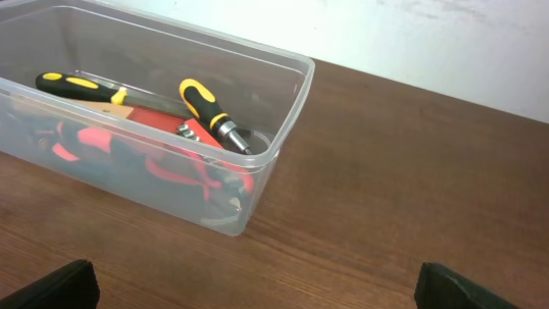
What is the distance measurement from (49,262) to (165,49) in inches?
9.99

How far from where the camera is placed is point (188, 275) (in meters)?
0.245

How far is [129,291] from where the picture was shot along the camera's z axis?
0.227 m

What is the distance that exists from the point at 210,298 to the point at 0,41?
0.336 metres

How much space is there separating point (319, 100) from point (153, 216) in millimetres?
301

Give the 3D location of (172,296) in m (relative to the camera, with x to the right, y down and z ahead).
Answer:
(-0.072, 0.101, 0.231)

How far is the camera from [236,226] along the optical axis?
27.1 cm

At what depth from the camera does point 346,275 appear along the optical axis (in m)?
0.272

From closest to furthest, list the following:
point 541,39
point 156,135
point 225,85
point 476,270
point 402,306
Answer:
point 156,135, point 402,306, point 476,270, point 225,85, point 541,39

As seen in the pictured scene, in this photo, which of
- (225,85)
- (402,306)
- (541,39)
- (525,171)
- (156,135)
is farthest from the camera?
(541,39)

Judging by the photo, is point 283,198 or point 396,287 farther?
point 283,198

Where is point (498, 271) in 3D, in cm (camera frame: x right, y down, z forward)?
(20.1, 10.6, 30.6)

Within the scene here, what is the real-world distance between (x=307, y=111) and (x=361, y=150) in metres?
0.094

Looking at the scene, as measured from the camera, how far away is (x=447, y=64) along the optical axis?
0.562m

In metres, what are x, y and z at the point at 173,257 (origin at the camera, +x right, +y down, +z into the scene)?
(-0.079, 0.080, 0.253)

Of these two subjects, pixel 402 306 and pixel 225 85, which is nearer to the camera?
pixel 402 306

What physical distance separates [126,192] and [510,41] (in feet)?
1.908

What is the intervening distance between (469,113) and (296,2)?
337 mm

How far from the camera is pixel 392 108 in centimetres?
51.1

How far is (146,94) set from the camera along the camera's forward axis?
41.6 centimetres

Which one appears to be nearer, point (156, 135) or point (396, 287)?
point (156, 135)

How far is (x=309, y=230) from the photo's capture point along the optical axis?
0.985 feet

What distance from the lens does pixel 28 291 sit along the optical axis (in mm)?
68
